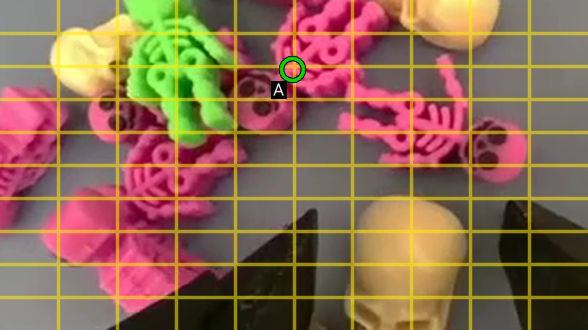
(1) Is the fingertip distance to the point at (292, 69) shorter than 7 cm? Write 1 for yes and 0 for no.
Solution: 1
